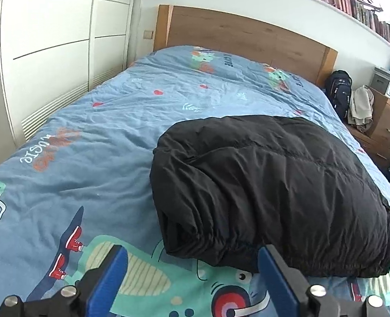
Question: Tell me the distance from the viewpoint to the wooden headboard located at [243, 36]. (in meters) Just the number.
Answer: 1.567

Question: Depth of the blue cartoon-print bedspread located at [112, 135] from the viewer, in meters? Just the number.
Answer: 0.568

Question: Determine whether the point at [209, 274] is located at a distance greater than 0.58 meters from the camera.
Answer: no

